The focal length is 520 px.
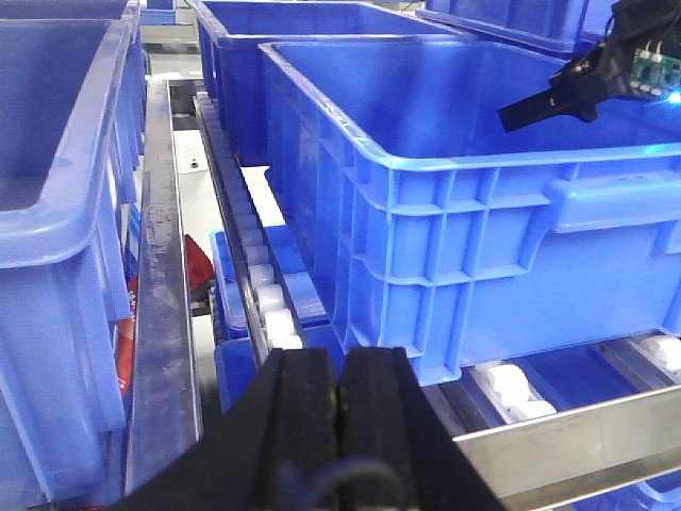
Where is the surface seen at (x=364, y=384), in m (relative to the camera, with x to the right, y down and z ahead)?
(0.007, 0.028, 0.095)

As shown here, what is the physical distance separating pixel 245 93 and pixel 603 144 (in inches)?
16.38

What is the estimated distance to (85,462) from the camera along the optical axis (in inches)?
10.15

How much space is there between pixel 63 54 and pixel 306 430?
560 millimetres

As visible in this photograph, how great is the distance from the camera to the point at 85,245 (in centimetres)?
20.5

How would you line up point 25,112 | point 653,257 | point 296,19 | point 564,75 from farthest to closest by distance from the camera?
point 296,19 → point 25,112 → point 564,75 → point 653,257

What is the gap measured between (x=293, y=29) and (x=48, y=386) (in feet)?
2.870

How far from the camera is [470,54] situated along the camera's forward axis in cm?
67.2

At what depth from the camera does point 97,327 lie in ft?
0.789

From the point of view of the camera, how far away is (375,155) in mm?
286

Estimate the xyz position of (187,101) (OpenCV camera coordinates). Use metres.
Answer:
(-0.262, -0.243, 0.992)

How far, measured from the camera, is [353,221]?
33.8cm

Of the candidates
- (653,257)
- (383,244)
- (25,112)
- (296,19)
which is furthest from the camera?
(296,19)

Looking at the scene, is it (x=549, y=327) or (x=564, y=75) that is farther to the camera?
(x=564, y=75)

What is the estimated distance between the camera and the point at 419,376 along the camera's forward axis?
34.5 cm

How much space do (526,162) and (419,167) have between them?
59 millimetres

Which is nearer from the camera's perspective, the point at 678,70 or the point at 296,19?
the point at 678,70

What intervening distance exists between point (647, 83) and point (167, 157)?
0.489m

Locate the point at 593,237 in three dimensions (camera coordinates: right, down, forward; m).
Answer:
(0.168, 0.005, 0.334)

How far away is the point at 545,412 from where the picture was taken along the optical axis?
0.362 meters

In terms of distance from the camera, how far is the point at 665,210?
32.0 centimetres

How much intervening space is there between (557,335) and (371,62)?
1.289 ft

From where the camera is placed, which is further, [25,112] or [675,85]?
[25,112]
